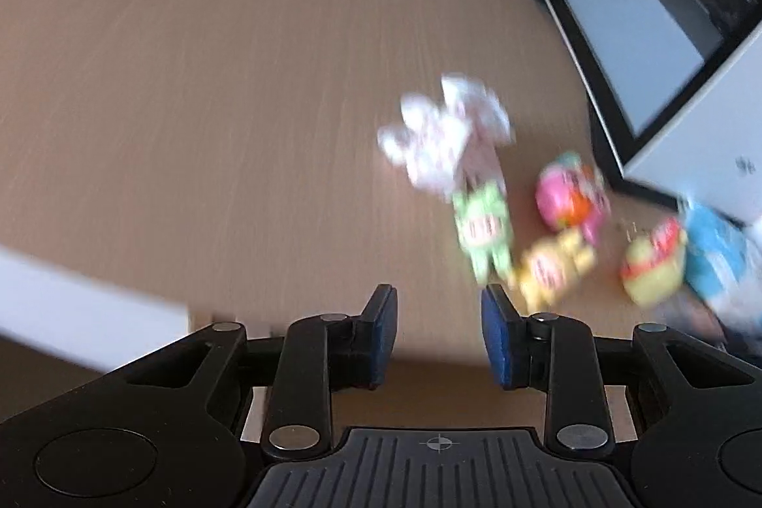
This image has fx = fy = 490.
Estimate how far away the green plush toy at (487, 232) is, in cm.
26.3
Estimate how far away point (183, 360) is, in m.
0.079
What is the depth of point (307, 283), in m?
0.222
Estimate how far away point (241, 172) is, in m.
0.241
